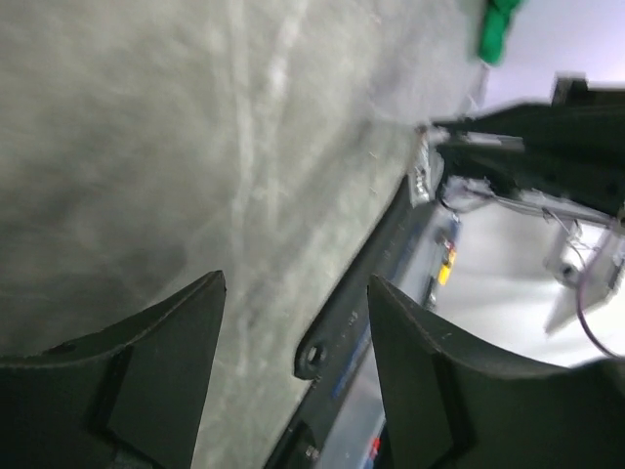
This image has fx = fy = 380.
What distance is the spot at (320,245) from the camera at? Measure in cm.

approx. 28.0cm

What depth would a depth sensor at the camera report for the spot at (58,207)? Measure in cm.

approx. 10.7cm

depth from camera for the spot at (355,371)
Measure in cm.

approx. 45.9cm

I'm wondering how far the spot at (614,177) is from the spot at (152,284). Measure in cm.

approx. 23.4cm

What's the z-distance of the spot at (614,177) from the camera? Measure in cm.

approx. 20.0cm

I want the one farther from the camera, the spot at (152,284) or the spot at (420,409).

the spot at (152,284)

